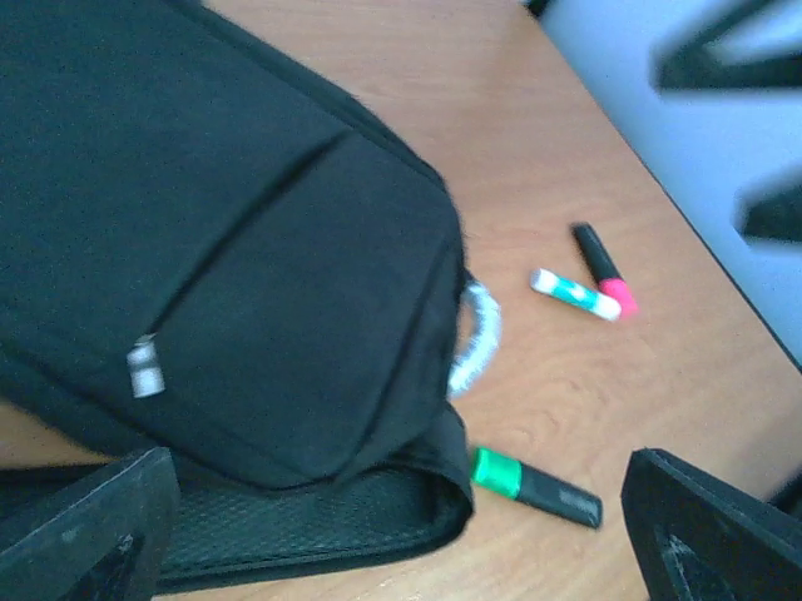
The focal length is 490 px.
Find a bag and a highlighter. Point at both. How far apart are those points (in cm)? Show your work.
Bag: at (234, 278), depth ≈ 24.4 cm
Highlighter: at (605, 274), depth ≈ 47.5 cm
Gap across the image ≈ 28.5 cm
Depth gap = 47.5 - 24.4 = 23.1 cm
Distance = √(gap across the image² + depth gap²) = √(28.5² + 23.1²) = 36.7 cm
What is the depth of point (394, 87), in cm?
53.2
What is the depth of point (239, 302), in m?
0.239
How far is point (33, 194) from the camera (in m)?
0.226
